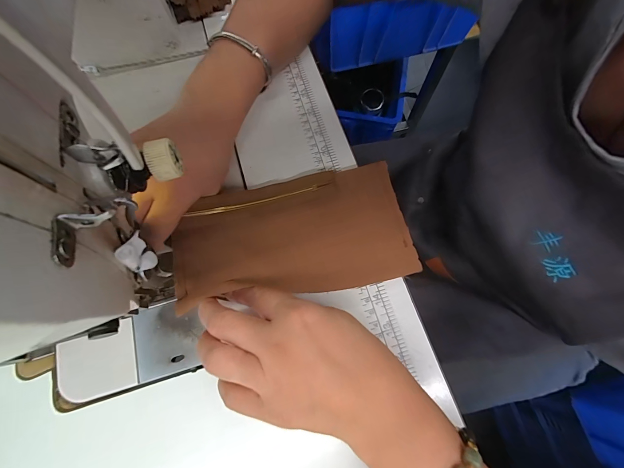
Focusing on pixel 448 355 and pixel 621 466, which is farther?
pixel 621 466

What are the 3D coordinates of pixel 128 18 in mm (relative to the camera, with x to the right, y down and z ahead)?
(-180, -211, 280)

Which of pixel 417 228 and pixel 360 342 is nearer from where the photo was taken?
pixel 360 342

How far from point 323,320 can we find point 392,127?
0.76 metres

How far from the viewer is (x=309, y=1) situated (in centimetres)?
27.1

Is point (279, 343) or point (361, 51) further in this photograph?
point (361, 51)

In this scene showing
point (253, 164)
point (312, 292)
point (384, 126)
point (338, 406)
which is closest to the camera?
point (338, 406)

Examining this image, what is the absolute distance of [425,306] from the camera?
0.32 m

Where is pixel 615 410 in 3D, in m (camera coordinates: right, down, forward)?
(0.468, 0.271, 0.439)

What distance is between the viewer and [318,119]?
11.86 inches

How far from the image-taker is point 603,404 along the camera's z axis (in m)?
0.46

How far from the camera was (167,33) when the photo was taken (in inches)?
12.24

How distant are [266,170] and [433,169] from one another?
0.27 meters

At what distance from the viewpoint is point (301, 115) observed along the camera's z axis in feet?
0.99

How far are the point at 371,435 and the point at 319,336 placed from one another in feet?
0.21

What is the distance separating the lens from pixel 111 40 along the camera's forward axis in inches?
11.43

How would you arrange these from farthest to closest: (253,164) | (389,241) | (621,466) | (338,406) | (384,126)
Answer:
(384,126), (621,466), (253,164), (389,241), (338,406)

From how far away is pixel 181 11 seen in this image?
337mm

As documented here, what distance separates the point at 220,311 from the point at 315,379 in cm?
7.5

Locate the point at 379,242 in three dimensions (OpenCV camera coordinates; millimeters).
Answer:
(61, 7, 257)

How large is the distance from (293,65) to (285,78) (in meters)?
0.02

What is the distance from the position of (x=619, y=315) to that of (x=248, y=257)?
261 mm

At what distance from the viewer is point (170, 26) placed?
1.024 ft
